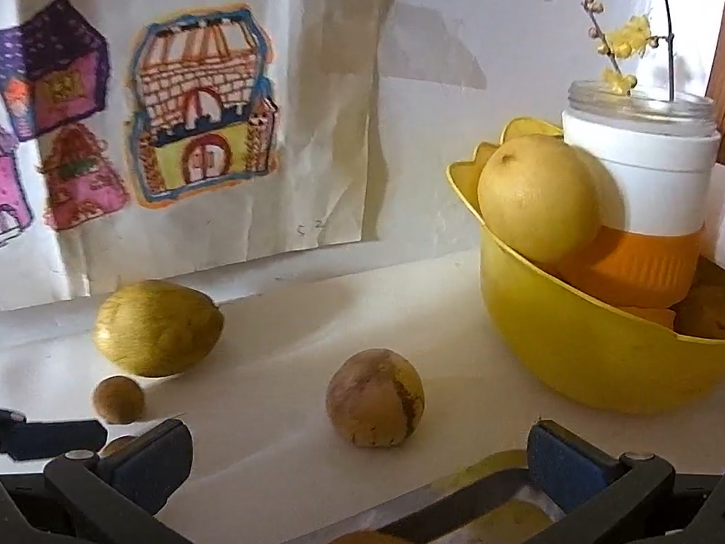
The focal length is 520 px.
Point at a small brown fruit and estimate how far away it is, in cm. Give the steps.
Pixel: (374, 396)
Endpoints: (325, 397), (424, 397)
Span in pixels = 424 − 325 = 99 px
True span ≈ 4.7 cm
Depth = focal length × true span ÷ span in pixels = 520 × 4.7 ÷ 99 = 24.7 cm
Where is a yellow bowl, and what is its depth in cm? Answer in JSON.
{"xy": [606, 359], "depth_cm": 21.9}
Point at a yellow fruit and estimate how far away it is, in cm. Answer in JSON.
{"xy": [536, 195], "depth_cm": 19.3}
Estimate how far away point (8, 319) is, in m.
0.280
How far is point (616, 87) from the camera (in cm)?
23.6
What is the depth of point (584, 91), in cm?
22.4
